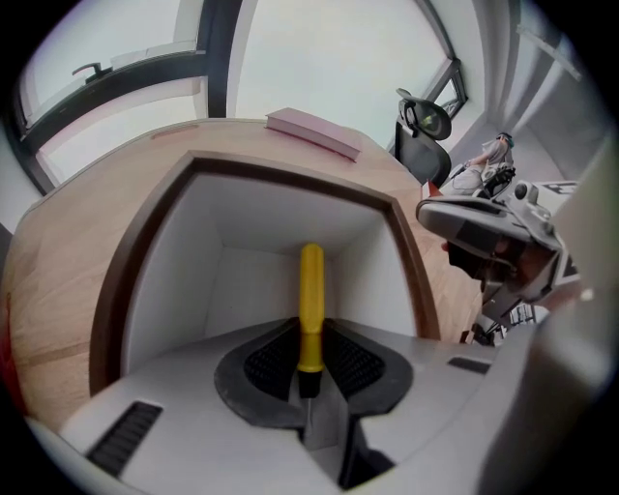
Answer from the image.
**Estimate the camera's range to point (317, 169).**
Close to 9.8 in.

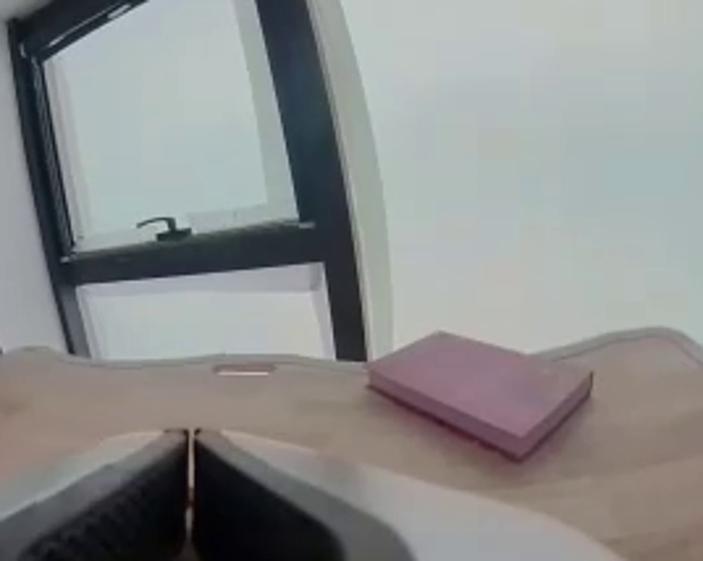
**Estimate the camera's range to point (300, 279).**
Close to 40.1 in.

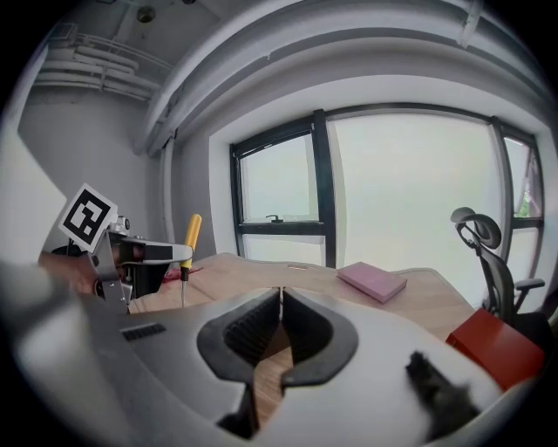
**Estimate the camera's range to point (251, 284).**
Close to 21.1 in.

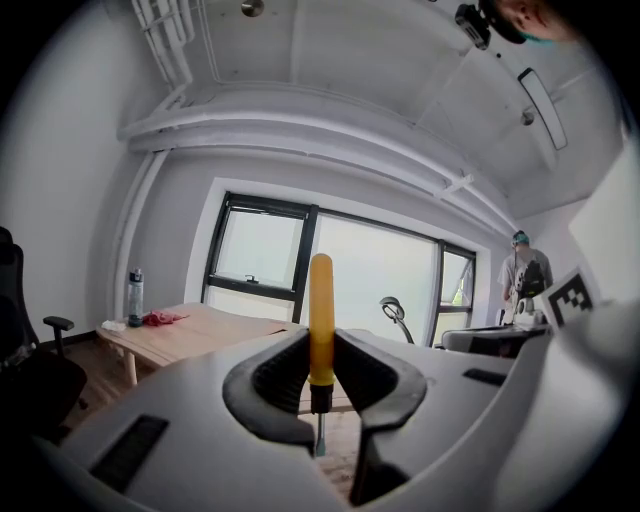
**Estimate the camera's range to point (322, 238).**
Close to 60.0 in.

